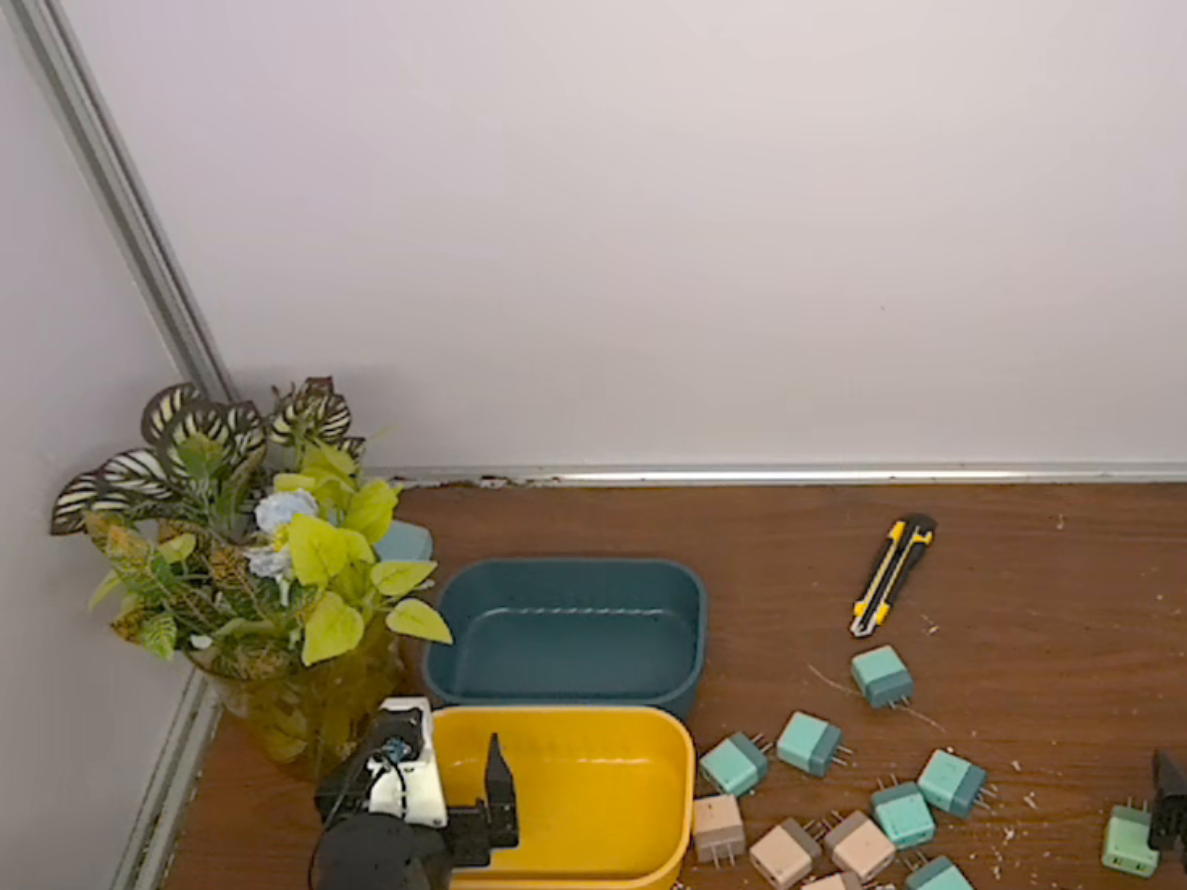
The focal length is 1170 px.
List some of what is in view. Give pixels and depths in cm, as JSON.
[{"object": "teal plug", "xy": [884, 675], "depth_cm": 104.4}, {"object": "yellow black utility knife", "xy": [906, 541], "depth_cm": 115.6}, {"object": "potted green plant", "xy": [265, 553], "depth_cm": 82.6}, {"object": "teal storage bin", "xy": [517, 629], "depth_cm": 110.5}]
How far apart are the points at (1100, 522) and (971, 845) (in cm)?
41.0
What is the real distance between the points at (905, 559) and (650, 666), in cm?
27.1
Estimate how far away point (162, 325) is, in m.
1.074
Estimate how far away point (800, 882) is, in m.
0.928
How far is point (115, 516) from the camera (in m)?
0.916
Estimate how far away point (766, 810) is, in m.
0.976
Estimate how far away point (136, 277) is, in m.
1.033
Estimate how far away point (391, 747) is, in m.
0.776
